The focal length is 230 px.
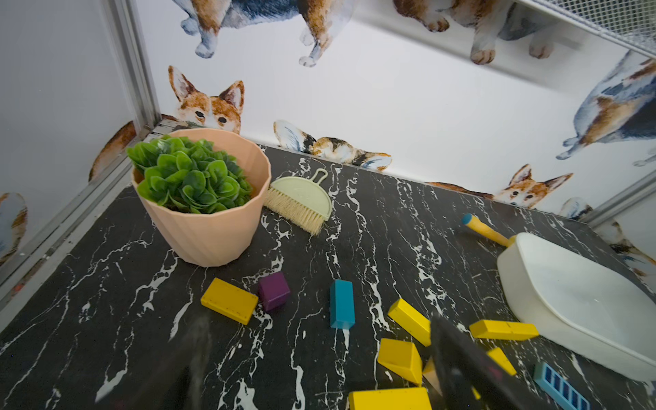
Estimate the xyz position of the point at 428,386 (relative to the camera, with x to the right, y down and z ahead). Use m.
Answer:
(0.129, 0.209, 0.273)

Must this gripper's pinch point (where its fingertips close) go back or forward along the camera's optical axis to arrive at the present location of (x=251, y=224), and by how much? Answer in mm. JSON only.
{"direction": "forward", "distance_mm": 171}

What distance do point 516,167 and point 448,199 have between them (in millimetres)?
196

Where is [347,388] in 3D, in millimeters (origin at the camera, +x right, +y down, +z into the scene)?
(30, 197, 255)

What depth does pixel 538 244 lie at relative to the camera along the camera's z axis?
407 millimetres

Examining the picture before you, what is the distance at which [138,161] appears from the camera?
0.722ft

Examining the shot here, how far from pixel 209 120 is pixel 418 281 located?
52.1 cm

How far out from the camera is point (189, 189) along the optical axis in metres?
0.21

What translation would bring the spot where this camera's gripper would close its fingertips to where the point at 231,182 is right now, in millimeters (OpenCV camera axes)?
(-96, -68, 151)

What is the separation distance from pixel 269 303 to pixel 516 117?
0.60 metres

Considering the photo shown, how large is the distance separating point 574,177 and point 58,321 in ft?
3.25

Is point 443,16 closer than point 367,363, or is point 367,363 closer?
point 367,363

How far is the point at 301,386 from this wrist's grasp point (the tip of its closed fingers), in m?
0.20

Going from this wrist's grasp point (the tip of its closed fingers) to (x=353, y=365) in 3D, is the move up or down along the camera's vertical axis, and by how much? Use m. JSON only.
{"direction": "down", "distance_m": 0.133}

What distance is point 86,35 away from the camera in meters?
0.34

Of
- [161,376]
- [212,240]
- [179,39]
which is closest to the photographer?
[161,376]

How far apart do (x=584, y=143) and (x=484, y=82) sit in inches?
12.12

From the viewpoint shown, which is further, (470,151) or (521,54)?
(470,151)

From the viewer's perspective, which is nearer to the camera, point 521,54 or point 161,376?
point 161,376

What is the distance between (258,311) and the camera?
0.935 ft

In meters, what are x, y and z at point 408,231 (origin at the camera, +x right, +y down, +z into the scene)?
(0.168, 0.057, 0.441)

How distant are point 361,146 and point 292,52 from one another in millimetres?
237

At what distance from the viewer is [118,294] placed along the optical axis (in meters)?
0.26

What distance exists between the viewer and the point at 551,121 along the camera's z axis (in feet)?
1.63

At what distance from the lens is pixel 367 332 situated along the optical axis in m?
0.30

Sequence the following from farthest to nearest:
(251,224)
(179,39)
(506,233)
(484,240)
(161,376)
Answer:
1. (506,233)
2. (484,240)
3. (179,39)
4. (251,224)
5. (161,376)

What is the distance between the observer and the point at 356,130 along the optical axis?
0.52m
